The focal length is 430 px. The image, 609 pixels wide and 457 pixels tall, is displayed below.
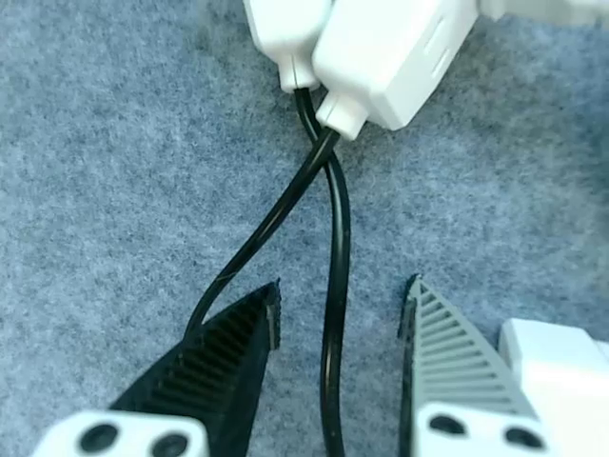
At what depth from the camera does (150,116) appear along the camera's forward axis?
0.14m

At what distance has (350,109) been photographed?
9.5cm

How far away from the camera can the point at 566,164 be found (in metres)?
0.10

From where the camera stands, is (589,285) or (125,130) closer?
(589,285)

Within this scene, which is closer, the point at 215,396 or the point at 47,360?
the point at 215,396

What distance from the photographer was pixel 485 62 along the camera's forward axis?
0.342 ft

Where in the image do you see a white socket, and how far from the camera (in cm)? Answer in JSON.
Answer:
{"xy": [390, 57], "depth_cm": 8.2}

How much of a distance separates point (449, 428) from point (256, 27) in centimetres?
8.9

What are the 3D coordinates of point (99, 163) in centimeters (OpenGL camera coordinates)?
(-6.8, 2.2, -14.4)

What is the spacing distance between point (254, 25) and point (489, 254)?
3.19 inches

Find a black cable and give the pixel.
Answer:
(338, 248)

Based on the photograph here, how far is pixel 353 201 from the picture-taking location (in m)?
0.12

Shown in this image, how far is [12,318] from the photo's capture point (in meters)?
0.17

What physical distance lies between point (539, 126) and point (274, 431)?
0.12m

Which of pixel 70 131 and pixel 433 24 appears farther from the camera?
pixel 70 131

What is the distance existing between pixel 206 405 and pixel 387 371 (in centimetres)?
6.4

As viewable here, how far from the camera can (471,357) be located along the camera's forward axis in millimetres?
91

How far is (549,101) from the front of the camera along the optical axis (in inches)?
4.02

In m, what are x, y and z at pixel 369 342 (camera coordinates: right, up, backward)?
(0.020, -0.034, -0.129)
